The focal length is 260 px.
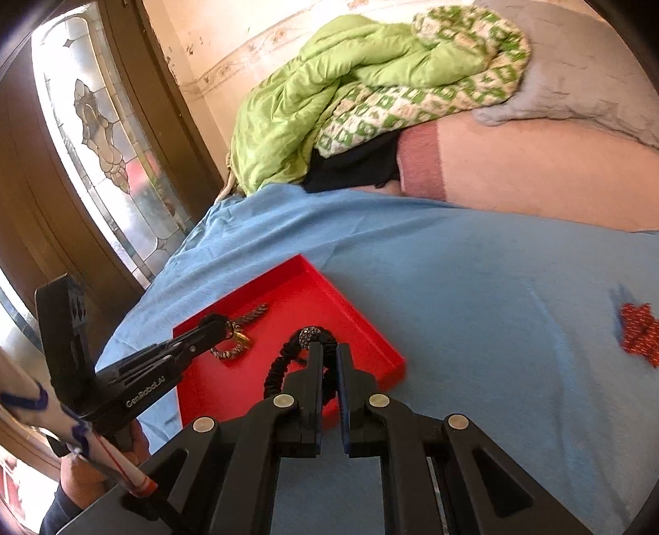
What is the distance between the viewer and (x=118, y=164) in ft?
2.178

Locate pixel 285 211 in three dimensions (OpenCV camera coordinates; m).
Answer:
(-0.091, -0.115, 0.516)

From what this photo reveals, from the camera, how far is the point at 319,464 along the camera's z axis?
0.183m

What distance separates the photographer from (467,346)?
9.19 inches

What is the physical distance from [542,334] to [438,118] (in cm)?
42.9

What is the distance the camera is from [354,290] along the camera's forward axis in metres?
0.349

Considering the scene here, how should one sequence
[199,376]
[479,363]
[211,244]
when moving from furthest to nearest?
[211,244] → [199,376] → [479,363]

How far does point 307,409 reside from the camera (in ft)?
0.234

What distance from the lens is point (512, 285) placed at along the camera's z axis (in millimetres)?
269

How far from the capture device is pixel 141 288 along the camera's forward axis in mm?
799

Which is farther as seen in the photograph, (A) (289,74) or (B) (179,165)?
(B) (179,165)

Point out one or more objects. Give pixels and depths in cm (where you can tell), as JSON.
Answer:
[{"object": "black bracelet", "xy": [275, 371]}, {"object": "speckled bracelet", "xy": [230, 352]}, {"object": "sheet", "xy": [455, 287], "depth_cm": 30.0}]

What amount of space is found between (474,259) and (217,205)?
27.08 inches

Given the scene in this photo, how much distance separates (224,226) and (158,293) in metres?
0.247

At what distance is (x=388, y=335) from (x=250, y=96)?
0.742m

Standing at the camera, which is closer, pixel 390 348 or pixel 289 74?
pixel 390 348

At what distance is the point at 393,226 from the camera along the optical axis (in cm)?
43.3

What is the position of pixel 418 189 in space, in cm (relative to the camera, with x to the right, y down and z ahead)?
(18.8, -16.7, 50.3)
